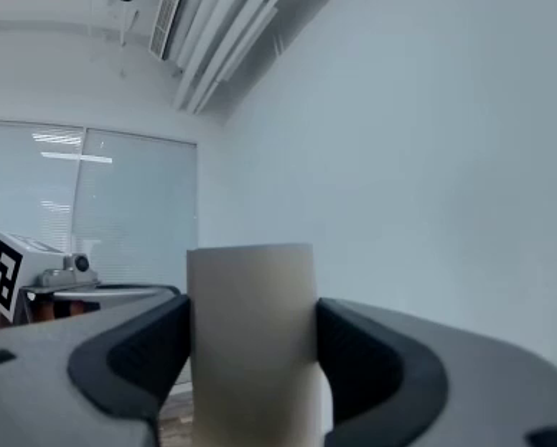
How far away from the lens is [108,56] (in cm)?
153.0

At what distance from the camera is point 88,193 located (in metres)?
1.468

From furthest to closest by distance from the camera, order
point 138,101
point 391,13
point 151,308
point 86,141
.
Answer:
point 138,101, point 86,141, point 391,13, point 151,308

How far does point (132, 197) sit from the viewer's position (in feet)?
5.592

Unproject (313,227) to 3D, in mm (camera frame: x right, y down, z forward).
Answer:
(198, 26, 1218)

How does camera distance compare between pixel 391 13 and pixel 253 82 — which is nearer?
pixel 391 13

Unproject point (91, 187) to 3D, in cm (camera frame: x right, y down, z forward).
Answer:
(-161.8, -26.5, 148.5)

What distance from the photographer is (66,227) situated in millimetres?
1342

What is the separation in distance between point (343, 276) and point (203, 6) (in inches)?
76.49

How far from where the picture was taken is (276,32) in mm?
1426

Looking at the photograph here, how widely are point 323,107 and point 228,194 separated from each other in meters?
1.313

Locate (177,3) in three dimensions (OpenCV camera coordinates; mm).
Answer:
(-698, -1512, 960)

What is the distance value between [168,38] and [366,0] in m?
1.502

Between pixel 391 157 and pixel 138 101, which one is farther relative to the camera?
pixel 138 101

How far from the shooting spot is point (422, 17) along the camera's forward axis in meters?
0.589

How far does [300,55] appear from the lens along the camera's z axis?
122.0cm

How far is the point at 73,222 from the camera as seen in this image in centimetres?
138.3

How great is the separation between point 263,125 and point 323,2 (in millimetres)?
1013

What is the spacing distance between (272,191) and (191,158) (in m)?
1.106

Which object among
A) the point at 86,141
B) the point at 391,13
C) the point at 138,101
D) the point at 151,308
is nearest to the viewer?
the point at 151,308

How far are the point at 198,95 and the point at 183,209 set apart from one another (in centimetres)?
116.0

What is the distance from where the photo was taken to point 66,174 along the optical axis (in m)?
1.351

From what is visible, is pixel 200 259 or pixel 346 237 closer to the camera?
pixel 200 259
